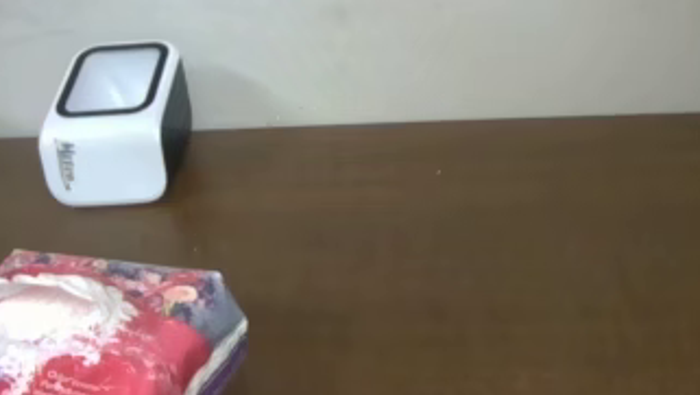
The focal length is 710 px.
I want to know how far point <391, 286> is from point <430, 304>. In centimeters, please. 2.9 cm
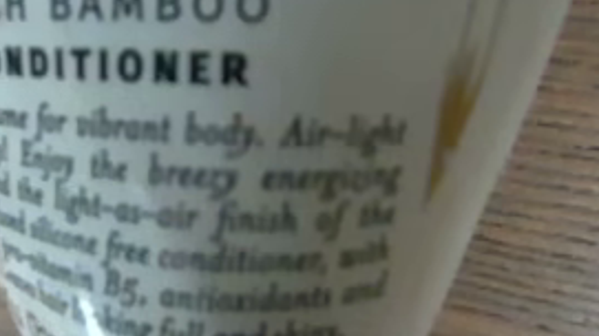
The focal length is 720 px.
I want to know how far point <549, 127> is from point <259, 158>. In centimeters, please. 5.4 cm
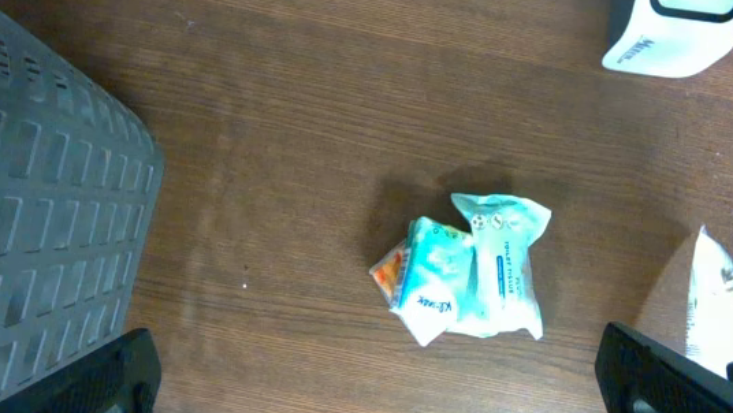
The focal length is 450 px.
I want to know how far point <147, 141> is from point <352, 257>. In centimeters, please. 19.1 cm
